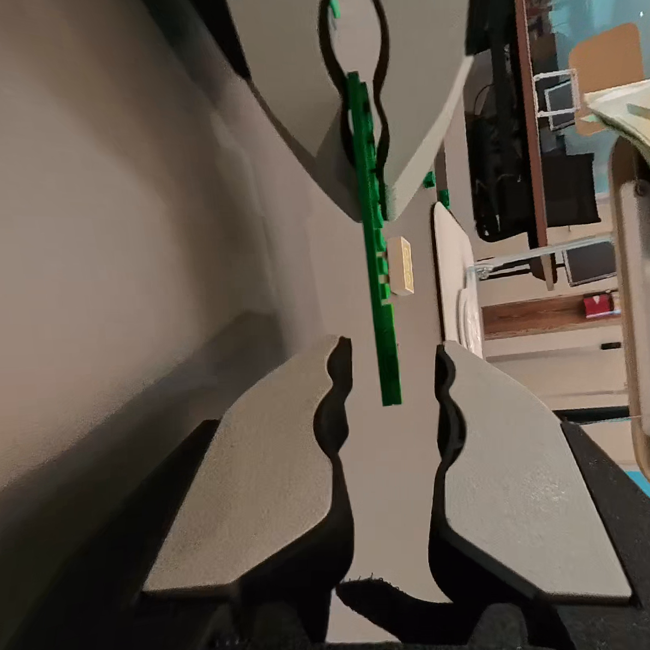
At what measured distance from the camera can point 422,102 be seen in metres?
0.13

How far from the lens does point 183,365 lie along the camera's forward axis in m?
0.13

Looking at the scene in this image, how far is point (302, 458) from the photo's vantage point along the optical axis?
0.271 ft

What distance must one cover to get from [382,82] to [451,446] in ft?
0.33

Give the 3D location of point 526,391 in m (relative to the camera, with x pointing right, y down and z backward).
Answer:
(0.048, 0.016, -0.095)

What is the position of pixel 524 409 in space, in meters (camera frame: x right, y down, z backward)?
(0.044, 0.019, -0.089)

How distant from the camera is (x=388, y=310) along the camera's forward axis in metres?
0.14

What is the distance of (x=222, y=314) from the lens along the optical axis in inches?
5.61

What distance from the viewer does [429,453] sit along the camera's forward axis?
29.7 centimetres

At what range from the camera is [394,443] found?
0.25 meters

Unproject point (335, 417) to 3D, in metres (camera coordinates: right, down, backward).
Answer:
(0.003, 0.022, -0.099)

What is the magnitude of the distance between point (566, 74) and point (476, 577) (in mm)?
2111

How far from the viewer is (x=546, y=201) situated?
239.6cm

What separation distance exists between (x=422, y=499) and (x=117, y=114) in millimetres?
249

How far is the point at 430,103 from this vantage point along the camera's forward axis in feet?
0.43
